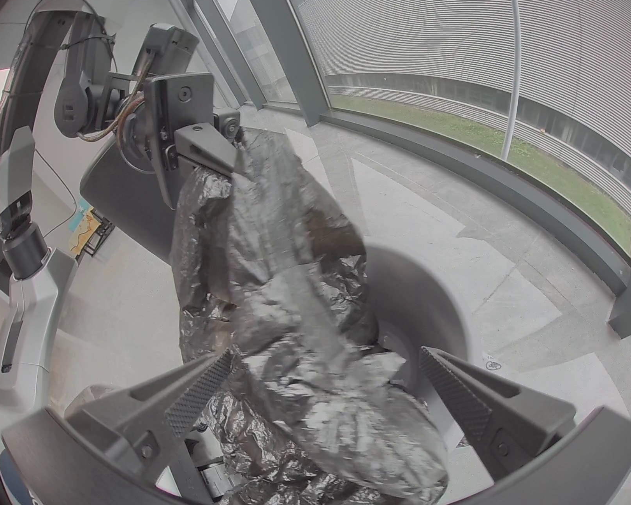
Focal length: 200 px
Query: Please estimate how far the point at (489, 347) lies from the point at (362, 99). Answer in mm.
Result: ~913 mm
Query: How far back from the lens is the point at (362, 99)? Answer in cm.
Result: ~69.4 cm
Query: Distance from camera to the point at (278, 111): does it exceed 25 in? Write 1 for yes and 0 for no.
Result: 1
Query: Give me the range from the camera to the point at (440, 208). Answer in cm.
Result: ~43.1 cm
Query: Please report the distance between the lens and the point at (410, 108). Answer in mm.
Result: ~536 mm
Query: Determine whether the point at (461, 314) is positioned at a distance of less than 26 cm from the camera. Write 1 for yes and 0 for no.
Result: 1
